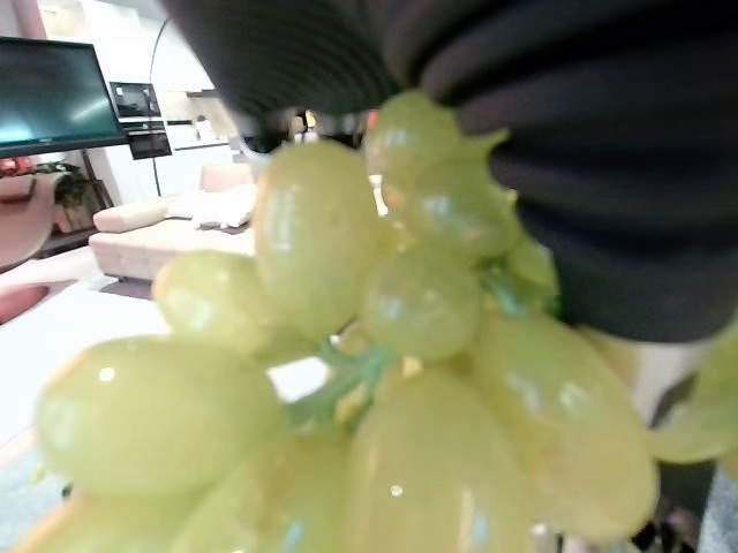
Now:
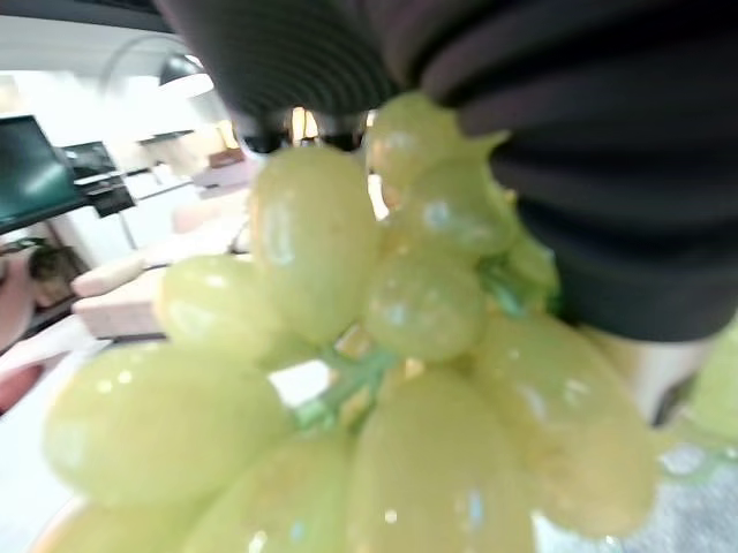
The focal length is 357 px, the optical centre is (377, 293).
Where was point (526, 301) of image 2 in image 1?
moved
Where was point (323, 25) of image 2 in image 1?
on the gripper
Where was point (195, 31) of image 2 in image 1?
on the gripper
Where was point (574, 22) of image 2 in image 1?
on the gripper
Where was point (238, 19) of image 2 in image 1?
on the gripper
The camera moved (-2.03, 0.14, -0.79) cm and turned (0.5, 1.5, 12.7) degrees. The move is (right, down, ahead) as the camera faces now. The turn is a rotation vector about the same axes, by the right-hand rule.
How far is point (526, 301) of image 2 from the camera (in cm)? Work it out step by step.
In image 1: it moved, so can't triangulate
Depth by eye: about 6.5 cm
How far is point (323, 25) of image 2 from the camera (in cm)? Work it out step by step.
In image 1: it moves with the camera, so can't triangulate
Depth by eye: about 5.2 cm
